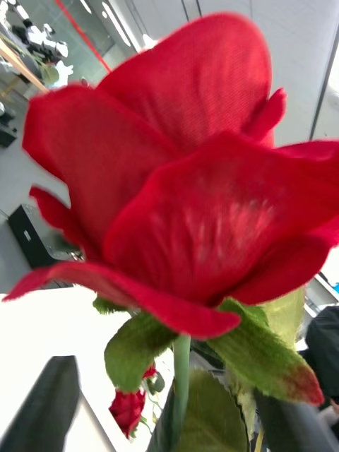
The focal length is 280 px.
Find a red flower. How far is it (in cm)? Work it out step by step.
Pixel: (127, 412)
Edge pixels: (111, 405), (140, 417)
Apparent size = √((140 - 111)² + (417 - 405)²) = 31 px
True size ≈ 6.6 cm
Depth = focal length × true size / apparent size = 280 × 6.6 / 31 = 59.6 cm
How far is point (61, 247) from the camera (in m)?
2.209
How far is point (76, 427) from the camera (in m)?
0.506
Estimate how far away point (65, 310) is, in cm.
73.0
